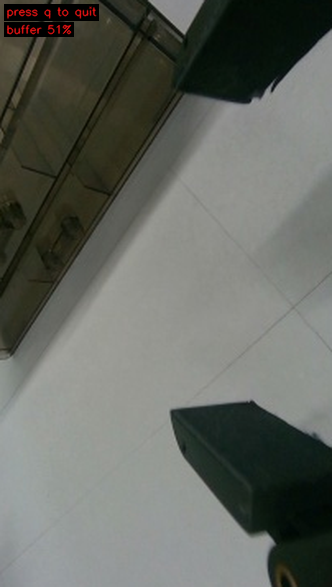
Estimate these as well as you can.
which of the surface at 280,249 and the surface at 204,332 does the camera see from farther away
The surface at 204,332

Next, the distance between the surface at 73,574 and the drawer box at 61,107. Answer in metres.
Roughly 0.256 m

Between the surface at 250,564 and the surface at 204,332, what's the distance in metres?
Roughly 0.094 m

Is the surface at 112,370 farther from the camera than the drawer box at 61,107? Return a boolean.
True

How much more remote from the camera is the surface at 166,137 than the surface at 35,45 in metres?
Roughly 0.051 m

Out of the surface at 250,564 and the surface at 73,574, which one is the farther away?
The surface at 73,574

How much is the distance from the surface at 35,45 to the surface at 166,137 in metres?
Roughly 0.070 m

